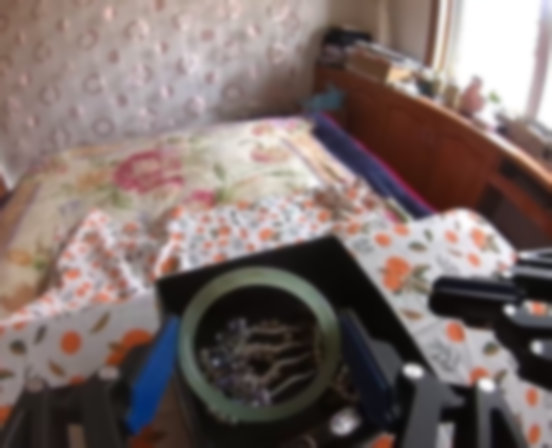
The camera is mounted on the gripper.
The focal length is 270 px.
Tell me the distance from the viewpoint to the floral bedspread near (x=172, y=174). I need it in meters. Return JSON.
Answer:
{"value_m": 0.857}
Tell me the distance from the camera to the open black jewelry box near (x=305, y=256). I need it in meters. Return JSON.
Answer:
{"value_m": 0.185}
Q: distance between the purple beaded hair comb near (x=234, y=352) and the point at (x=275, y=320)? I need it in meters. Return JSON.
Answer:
{"value_m": 0.046}
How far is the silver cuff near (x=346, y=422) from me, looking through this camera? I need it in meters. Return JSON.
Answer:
{"value_m": 0.100}
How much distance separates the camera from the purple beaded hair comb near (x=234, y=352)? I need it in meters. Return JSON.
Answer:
{"value_m": 0.148}
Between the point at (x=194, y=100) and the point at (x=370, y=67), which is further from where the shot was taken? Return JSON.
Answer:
{"value": "point at (x=194, y=100)"}
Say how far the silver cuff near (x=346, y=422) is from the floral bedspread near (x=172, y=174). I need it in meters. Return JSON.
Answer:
{"value_m": 0.884}
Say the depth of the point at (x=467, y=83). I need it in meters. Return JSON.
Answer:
{"value_m": 1.317}
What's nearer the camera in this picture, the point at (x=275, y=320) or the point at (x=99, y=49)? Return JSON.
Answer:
{"value": "point at (x=275, y=320)"}
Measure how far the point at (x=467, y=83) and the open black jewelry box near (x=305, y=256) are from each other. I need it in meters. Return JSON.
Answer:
{"value_m": 1.958}
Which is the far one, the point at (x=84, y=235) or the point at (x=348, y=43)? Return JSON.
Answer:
{"value": "point at (x=348, y=43)"}
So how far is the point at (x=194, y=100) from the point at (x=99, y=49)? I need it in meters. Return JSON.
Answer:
{"value_m": 0.782}
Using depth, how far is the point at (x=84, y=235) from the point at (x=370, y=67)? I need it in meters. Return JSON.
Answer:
{"value_m": 1.724}
